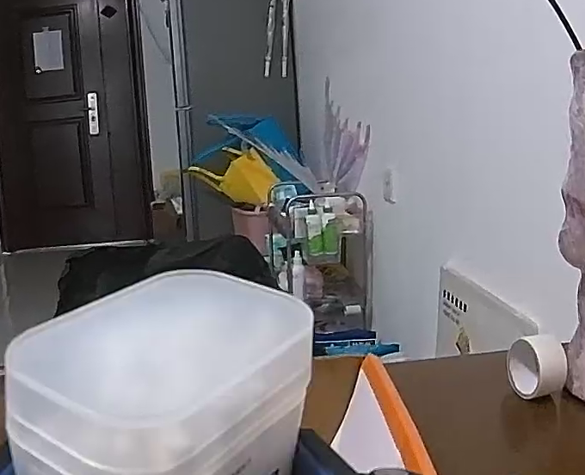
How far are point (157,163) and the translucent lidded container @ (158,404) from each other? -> Roughly 461 centimetres.
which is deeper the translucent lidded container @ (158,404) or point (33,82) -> Point (33,82).
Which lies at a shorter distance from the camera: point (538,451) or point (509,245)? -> Point (538,451).
